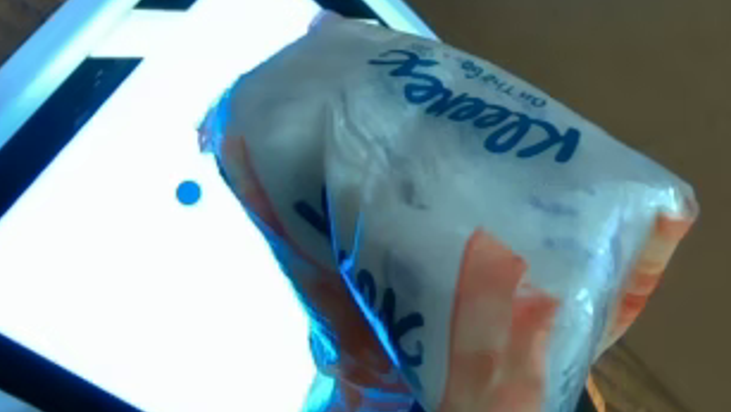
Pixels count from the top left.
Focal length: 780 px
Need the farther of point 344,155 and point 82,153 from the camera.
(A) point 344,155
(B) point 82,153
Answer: (B)
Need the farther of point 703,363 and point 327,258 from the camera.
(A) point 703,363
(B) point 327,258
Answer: (A)
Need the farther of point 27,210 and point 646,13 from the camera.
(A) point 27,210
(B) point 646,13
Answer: (B)
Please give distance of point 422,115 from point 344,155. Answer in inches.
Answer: 0.4 inches
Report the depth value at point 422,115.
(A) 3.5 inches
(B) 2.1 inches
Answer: (A)
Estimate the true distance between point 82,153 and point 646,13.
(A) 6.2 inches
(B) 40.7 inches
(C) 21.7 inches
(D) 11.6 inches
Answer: (A)
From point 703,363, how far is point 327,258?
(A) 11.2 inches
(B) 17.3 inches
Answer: (A)
